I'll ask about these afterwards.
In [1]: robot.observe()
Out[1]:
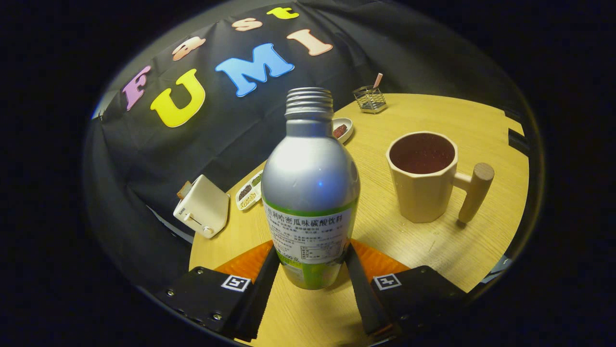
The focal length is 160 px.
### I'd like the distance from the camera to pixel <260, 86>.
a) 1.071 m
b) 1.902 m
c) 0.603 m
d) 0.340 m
c) 0.603 m

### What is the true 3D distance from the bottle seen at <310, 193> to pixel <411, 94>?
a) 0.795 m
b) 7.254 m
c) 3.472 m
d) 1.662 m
a) 0.795 m

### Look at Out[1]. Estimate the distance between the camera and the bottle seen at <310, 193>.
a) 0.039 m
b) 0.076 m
b) 0.076 m

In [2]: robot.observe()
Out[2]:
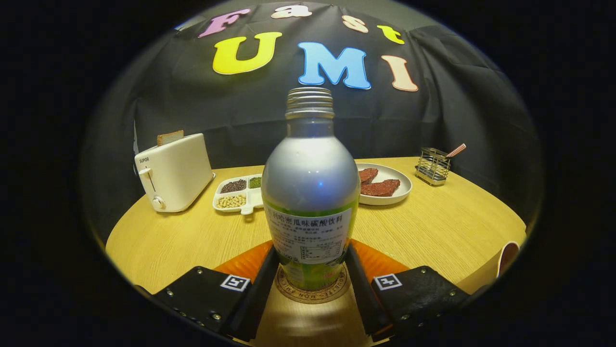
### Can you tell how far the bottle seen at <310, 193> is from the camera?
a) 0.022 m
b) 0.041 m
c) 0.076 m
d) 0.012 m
c) 0.076 m

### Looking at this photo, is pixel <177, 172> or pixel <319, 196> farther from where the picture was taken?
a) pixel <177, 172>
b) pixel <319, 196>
a) pixel <177, 172>

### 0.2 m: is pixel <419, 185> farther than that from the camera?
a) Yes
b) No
a) Yes

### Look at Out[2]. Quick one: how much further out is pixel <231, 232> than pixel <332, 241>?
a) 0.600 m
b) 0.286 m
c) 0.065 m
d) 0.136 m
d) 0.136 m

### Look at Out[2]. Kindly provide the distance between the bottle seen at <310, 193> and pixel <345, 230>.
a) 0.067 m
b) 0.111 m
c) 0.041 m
c) 0.041 m

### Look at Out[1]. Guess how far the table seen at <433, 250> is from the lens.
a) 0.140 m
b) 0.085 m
a) 0.140 m

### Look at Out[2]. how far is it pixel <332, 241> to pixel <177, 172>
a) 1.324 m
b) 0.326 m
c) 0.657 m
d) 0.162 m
b) 0.326 m

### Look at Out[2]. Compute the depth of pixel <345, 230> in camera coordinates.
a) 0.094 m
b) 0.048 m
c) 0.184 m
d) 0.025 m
a) 0.094 m

